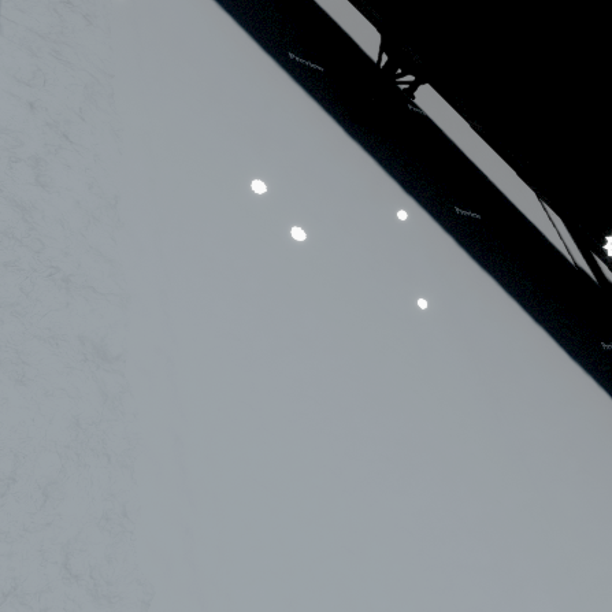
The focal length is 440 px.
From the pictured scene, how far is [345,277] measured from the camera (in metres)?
5.08

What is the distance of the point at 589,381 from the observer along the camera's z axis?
6.49m

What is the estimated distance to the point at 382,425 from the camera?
4.22m

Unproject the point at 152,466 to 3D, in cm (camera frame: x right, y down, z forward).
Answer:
(-106, 113, 317)

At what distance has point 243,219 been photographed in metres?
4.80

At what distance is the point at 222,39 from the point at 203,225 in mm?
3505

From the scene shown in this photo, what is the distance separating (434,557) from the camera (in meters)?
3.72

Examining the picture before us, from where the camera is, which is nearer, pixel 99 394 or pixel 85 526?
pixel 85 526

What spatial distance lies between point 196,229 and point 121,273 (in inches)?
35.5

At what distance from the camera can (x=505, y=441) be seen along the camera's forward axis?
193 inches

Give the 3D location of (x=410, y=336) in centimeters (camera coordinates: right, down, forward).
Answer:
(125, 36, 507)

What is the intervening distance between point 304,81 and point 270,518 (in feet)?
20.5

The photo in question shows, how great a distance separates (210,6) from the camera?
22.1 ft

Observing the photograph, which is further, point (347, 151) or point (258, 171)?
point (347, 151)

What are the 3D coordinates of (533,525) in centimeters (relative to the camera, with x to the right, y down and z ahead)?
(248, 239, 445)

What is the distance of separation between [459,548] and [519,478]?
132 centimetres

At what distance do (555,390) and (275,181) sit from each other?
480cm

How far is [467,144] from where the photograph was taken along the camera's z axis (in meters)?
8.89

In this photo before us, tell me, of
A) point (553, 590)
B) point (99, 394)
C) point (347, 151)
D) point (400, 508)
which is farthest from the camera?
point (347, 151)

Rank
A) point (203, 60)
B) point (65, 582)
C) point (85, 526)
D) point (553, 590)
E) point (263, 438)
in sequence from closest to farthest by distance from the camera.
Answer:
1. point (65, 582)
2. point (85, 526)
3. point (263, 438)
4. point (553, 590)
5. point (203, 60)

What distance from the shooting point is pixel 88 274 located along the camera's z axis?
3.61 m

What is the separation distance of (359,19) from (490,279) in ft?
21.3

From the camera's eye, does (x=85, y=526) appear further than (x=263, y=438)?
No
